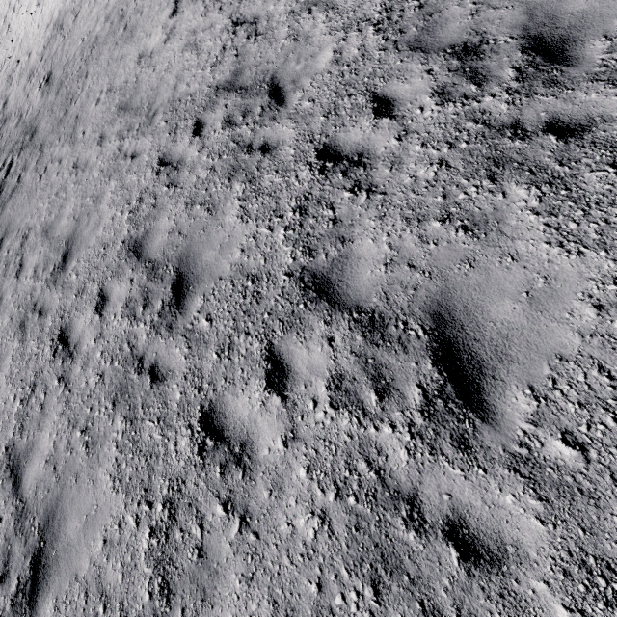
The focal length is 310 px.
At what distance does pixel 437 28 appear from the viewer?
184 inches

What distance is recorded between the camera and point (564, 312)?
8.83ft

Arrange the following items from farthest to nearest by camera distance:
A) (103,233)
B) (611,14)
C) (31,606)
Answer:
(103,233) → (31,606) → (611,14)

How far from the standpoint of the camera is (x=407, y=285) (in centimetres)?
338

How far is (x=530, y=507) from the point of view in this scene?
233 centimetres

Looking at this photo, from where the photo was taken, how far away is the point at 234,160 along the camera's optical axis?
5637mm

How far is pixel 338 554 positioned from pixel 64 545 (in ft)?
12.4

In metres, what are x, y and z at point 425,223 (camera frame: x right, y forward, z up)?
(1.36, 3.57, 0.99)

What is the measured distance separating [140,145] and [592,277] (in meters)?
8.94

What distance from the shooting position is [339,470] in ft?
9.77

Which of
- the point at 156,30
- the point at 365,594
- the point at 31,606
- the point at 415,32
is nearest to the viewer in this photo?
the point at 365,594

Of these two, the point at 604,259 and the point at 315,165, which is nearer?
the point at 604,259

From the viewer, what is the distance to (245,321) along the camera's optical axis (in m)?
4.15

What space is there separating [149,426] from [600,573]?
4.60 meters

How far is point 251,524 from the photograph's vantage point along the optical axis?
10.3 feet

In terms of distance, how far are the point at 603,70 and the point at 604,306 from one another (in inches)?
109

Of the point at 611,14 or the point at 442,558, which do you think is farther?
the point at 611,14

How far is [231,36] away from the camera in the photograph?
7.48 m

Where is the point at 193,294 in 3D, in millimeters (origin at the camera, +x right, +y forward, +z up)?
(-1784, 4777, 216)

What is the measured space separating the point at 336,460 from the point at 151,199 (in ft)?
20.1

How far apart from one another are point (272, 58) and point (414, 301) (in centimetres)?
626

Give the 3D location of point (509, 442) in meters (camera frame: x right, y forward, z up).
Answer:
(1.64, 2.52, -1.09)

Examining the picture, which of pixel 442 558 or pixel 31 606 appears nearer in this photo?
pixel 442 558
